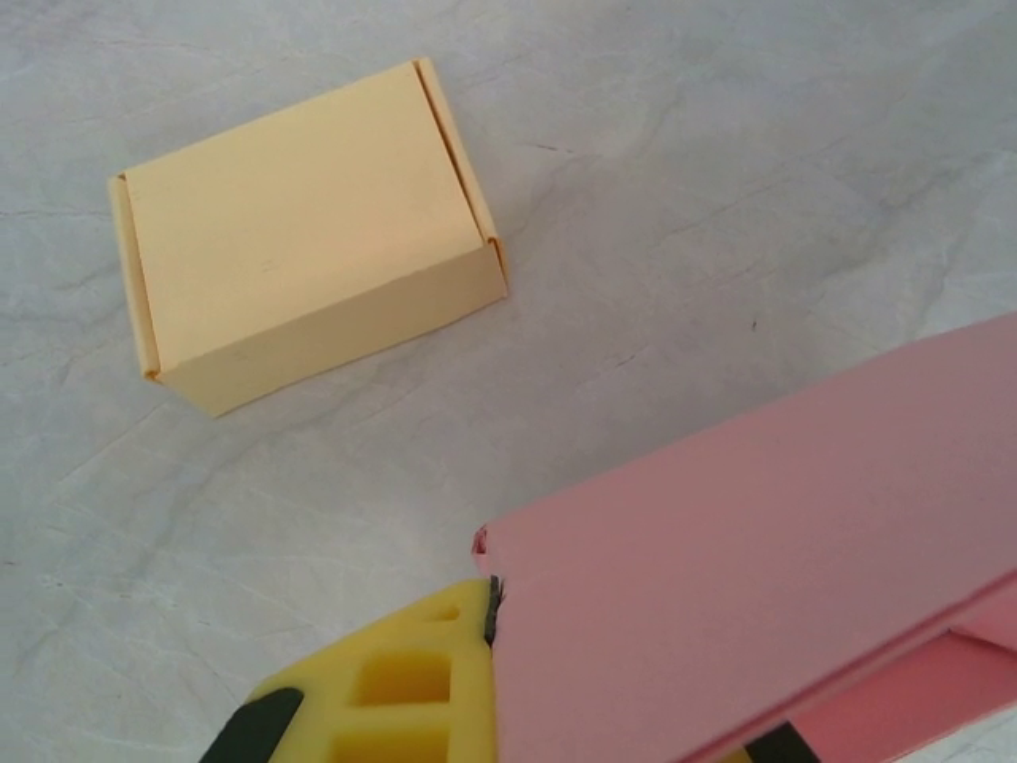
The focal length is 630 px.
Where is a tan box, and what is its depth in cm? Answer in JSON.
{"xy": [320, 234], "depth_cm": 25.6}
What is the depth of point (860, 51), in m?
0.297
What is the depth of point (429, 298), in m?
0.261
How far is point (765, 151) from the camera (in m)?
0.288
